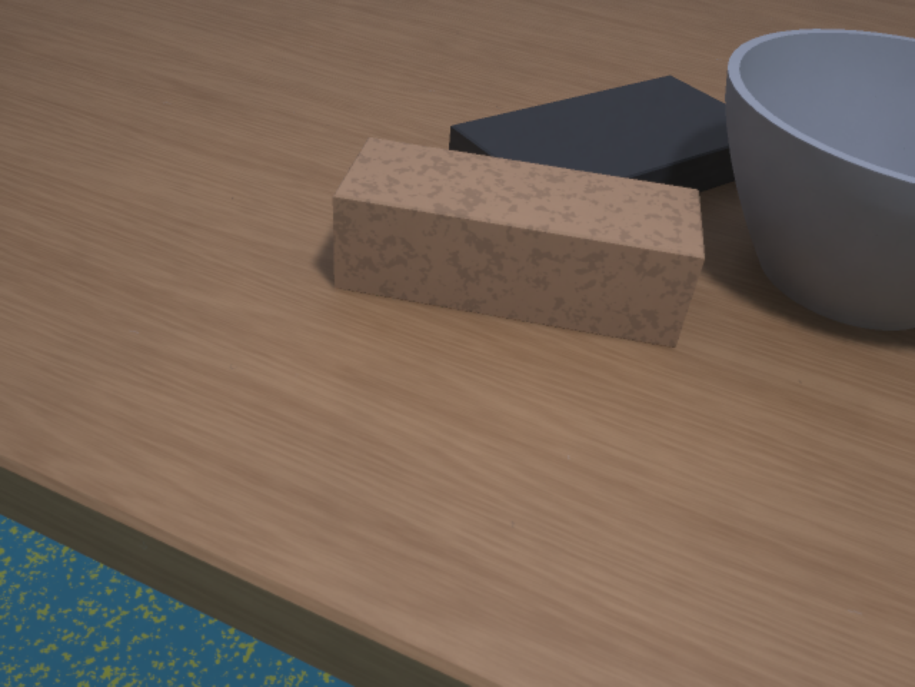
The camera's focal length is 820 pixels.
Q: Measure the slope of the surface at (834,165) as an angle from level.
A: 80°
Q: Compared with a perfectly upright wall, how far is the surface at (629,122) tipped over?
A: 90°
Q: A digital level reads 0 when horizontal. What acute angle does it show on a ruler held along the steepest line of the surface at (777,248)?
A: 61°
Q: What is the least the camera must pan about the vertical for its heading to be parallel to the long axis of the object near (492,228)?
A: 83°
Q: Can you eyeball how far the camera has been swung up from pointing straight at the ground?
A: 50°
